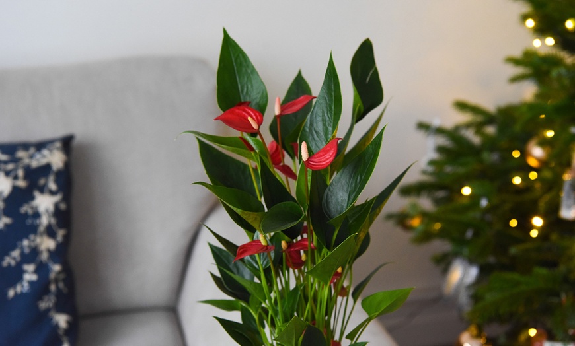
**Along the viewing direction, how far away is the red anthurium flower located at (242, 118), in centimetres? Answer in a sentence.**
The scene depth at the red anthurium flower located at (242, 118) is 113.2 cm.

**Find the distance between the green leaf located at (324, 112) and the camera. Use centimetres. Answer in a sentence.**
Judging by eye, the green leaf located at (324, 112) is 114.4 cm from the camera.

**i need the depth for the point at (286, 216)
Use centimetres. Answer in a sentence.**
The image puts the point at (286, 216) at a depth of 111.6 cm.

